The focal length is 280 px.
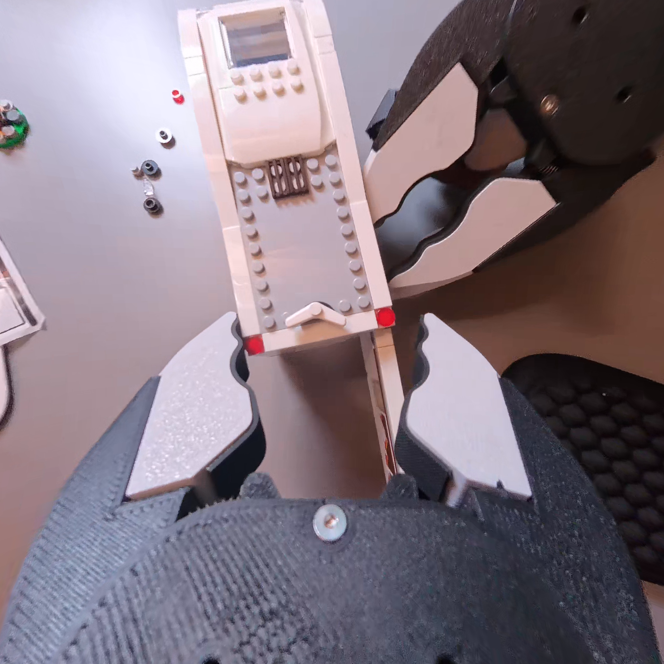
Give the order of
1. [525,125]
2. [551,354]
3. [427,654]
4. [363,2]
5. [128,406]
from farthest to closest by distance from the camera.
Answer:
1. [363,2]
2. [551,354]
3. [525,125]
4. [128,406]
5. [427,654]

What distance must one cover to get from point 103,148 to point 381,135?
20.4cm

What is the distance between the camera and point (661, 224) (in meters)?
0.218

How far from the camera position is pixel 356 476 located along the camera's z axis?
0.189 m

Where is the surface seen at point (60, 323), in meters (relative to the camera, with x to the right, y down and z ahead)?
(-0.181, -0.006, 0.185)

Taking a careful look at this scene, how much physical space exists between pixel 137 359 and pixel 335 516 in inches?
7.42

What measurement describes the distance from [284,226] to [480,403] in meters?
0.101

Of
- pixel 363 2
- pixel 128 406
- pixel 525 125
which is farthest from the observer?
pixel 363 2

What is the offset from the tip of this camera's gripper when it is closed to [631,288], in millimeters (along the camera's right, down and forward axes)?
(228, -24, 68)

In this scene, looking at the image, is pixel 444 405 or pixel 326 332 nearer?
pixel 444 405

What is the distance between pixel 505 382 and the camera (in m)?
0.086

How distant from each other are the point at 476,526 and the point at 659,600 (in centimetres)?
28.6

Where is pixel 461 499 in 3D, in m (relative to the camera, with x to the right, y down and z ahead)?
(0.029, 0.037, 0.062)

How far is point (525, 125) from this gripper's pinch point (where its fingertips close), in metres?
0.116

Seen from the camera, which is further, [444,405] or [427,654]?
[444,405]

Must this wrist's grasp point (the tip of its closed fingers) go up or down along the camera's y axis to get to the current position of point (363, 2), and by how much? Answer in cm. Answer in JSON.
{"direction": "up", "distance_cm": 24.8}

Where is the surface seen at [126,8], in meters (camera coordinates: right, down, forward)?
(-0.152, -0.239, 0.206)

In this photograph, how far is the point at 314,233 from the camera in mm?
123

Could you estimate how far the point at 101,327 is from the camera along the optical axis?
0.613ft

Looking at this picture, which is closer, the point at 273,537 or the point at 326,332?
the point at 273,537

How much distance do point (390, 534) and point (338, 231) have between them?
0.360 ft

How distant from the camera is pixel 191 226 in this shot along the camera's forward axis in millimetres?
197

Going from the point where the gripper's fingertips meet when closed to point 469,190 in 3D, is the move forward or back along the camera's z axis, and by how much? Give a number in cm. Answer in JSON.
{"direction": "forward", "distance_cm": 6.5}

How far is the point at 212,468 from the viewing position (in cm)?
6.2

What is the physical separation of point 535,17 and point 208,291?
0.200 meters

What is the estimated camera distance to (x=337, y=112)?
12.2 cm

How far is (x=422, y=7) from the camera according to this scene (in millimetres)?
220
